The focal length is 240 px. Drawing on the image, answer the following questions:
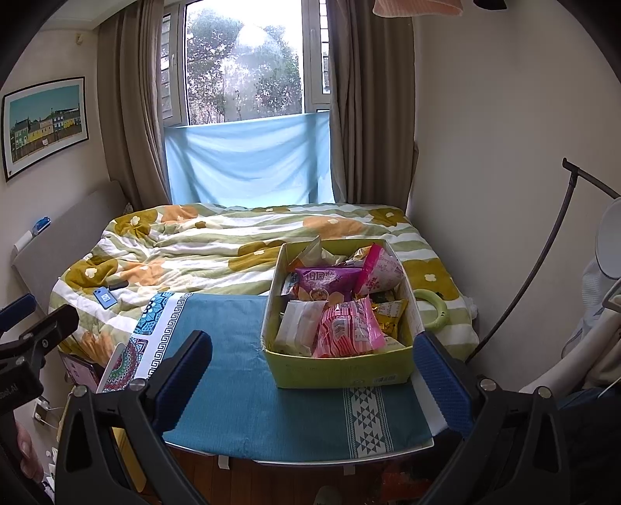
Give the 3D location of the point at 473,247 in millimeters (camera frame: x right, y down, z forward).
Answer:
(666, -67, 807)

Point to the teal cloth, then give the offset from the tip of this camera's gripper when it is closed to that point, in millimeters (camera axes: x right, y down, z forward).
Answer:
(241, 389), offset (-126, 191, 251)

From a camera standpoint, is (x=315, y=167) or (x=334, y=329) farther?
(x=315, y=167)

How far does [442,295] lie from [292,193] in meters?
1.204

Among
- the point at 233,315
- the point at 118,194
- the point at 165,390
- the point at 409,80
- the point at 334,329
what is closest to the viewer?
the point at 165,390

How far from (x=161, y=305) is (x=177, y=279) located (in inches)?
14.89

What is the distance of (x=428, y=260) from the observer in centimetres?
90.8

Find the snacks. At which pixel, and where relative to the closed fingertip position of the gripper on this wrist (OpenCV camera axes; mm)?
[342, 311], offset (46, 33, 214)

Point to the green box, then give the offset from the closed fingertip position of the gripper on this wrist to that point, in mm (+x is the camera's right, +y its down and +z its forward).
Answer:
[342, 373], offset (48, 130, 204)

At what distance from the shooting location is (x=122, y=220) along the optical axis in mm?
1063

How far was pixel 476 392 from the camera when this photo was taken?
0.207 ft

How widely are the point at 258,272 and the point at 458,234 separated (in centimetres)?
87.4

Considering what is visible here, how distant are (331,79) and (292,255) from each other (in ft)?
3.546

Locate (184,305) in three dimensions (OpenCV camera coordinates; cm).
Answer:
(-31.8, 10.7, 54.3)

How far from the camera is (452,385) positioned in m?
0.073

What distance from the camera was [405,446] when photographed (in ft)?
0.890

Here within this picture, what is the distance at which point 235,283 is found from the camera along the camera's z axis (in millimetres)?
847

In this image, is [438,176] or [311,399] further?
[438,176]

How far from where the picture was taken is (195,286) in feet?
2.761

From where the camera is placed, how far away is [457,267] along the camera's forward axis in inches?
36.80
